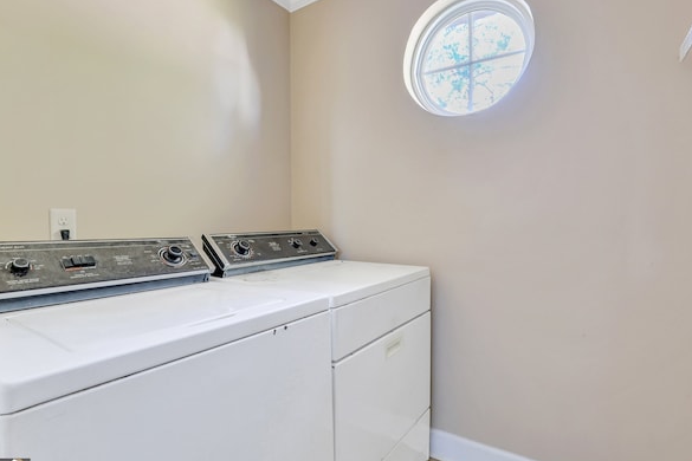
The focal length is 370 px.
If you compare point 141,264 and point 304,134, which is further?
point 304,134

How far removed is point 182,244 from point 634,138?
1.63 m

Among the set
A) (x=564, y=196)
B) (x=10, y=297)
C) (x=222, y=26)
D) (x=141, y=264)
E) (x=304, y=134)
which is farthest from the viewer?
(x=304, y=134)

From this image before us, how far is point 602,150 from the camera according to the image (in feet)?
4.39

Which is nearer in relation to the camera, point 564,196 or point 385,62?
point 564,196

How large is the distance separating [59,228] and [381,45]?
1.59 m

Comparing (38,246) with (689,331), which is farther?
(689,331)

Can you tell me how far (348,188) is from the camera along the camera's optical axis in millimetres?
1953

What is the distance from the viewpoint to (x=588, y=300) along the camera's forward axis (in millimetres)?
1376

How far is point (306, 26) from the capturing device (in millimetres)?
2103

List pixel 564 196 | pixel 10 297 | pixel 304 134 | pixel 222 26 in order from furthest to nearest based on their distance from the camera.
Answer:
pixel 304 134 > pixel 222 26 > pixel 564 196 > pixel 10 297

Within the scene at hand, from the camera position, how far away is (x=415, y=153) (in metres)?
1.74

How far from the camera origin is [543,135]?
4.71ft

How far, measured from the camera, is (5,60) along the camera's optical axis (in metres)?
1.10

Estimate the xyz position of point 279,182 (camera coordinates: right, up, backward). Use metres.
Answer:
(-0.39, 0.28, -2.11)

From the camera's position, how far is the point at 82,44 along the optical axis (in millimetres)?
1264

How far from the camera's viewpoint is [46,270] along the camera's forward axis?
0.95m

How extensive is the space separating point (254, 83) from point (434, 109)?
3.13 feet

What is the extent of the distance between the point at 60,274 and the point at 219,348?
60cm

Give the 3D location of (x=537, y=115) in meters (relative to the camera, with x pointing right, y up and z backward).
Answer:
(0.74, 0.45, -1.45)

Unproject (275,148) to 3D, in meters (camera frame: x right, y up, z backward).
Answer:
(-0.41, 0.47, -2.07)

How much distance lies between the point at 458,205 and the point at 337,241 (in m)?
0.68

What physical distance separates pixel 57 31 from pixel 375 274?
1.40m
